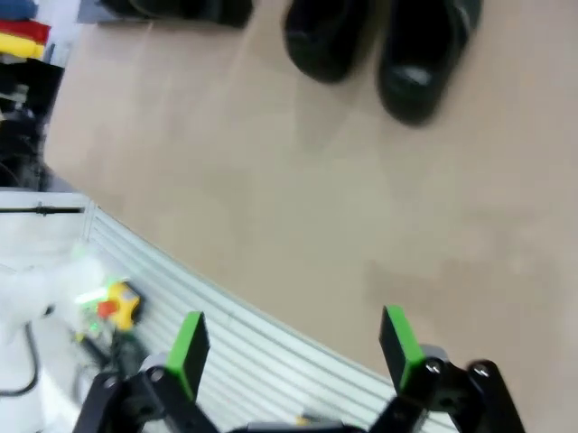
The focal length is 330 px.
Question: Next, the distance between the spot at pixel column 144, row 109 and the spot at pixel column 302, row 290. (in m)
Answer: Best guess: 0.382 m.

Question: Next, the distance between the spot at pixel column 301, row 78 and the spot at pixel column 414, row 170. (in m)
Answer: Best guess: 0.176 m.

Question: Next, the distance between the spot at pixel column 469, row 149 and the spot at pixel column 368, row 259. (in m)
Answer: Best guess: 0.163 m.

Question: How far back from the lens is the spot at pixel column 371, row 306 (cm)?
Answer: 35.5 cm from the camera.

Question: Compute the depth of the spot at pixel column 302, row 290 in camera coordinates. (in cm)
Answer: About 38.7 cm from the camera.

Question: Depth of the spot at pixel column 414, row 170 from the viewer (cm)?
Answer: Estimated at 33.0 cm.

